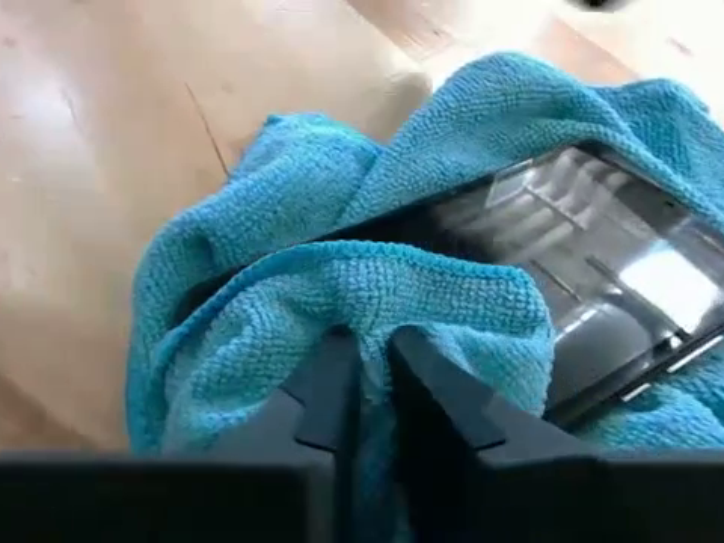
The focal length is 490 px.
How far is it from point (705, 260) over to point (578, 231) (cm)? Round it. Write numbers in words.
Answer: Four centimetres.
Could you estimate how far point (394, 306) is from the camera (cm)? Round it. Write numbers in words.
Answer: Ten centimetres.
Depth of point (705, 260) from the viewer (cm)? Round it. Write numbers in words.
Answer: Fourteen centimetres.
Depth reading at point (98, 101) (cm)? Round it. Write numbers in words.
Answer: Fifteen centimetres.
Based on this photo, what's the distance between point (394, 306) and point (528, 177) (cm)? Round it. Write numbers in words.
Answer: Seven centimetres.
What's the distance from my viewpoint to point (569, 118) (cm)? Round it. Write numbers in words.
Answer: Fifteen centimetres.
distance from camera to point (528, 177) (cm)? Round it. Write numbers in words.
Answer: Fourteen centimetres.
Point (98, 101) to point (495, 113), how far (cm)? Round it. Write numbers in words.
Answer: Thirteen centimetres.
